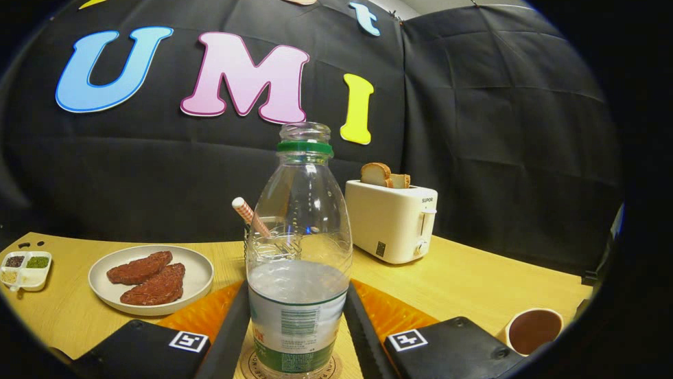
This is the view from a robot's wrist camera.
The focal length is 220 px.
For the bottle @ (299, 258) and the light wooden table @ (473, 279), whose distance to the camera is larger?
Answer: the light wooden table
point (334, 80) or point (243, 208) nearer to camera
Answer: point (243, 208)
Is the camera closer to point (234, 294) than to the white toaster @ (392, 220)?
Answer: yep
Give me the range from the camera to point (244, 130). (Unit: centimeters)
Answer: approximately 51.5 cm
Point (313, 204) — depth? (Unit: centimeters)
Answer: approximately 11.1 cm
